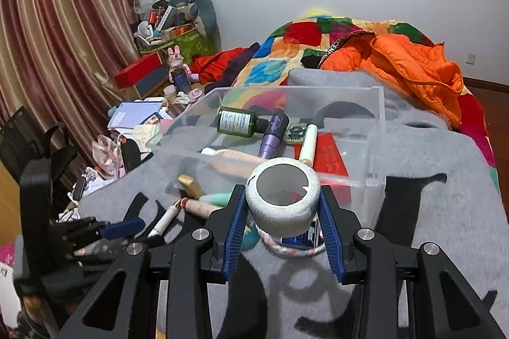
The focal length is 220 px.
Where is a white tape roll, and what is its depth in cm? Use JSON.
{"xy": [283, 189], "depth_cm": 13.2}
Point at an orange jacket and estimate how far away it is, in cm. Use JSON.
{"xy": [420, 70], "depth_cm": 42.4}
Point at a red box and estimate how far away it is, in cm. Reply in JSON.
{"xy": [150, 62], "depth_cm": 112.2}
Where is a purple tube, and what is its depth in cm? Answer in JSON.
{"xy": [275, 132], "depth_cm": 29.3}
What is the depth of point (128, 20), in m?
1.528
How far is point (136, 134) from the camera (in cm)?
76.6
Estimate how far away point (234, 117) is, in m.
0.318
